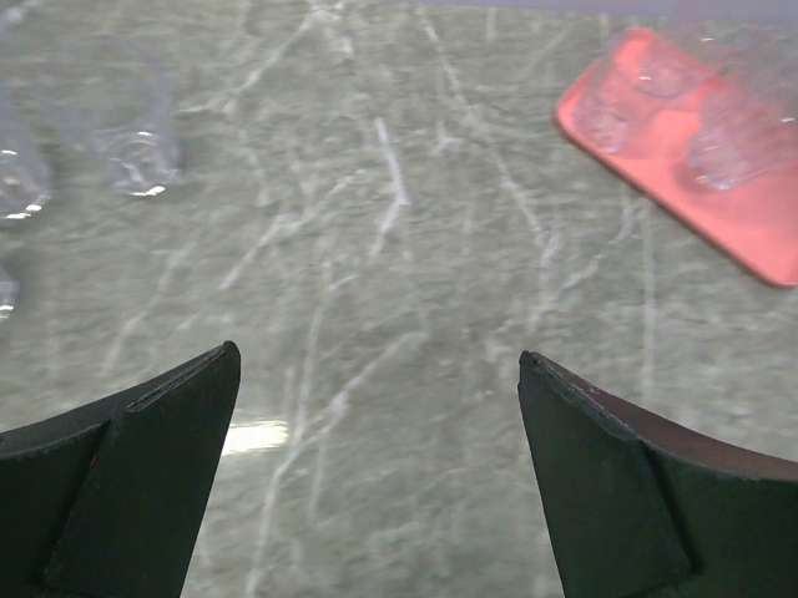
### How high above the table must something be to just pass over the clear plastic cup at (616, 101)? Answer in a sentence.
Measured up from the table, the highest point of the clear plastic cup at (616, 101) is at 2.7 cm.

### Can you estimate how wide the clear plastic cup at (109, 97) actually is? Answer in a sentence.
To fit around the clear plastic cup at (109, 97), the fingers should spread 10.6 cm.

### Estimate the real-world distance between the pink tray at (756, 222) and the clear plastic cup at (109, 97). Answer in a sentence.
The estimated distance from the clear plastic cup at (109, 97) to the pink tray at (756, 222) is 65.5 cm.

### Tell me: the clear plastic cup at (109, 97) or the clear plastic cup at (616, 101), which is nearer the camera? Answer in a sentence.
Of the clear plastic cup at (109, 97) and the clear plastic cup at (616, 101), the lower depth value goes to the clear plastic cup at (109, 97).

